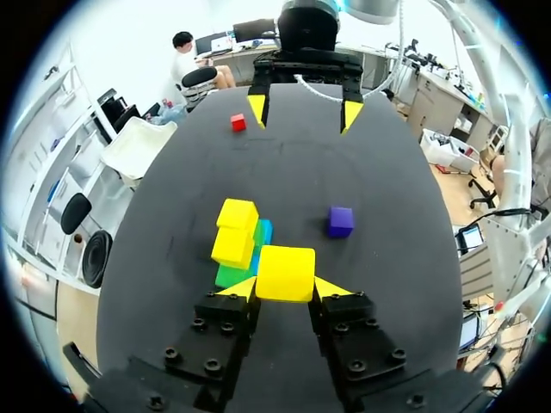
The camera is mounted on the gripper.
Relative to the camera, the green cube near x=230, y=275 sits at a depth of 6.7 inches.
Seen from the camera, the spot at x=243, y=252 lies at a depth of 6.1 inches.
In this image, the depth of the purple cube near x=340, y=221 is roughly 8.9 inches.
Depth-wise, of the spot at x=287, y=304 and the spot at x=187, y=161, the nearer is the spot at x=287, y=304.
Of the pair the spot at x=184, y=268 and the spot at x=202, y=79, the one farther out is the spot at x=202, y=79.
The distance of the yellow cube near x=286, y=273 from the purple cube near x=340, y=221 is about 6.0 inches.
Looking at the yellow cube near x=286, y=273 and the spot at x=168, y=293, the camera sits closer to the yellow cube near x=286, y=273.
From the lens, the spot at x=256, y=346 is about 7.0 inches away.
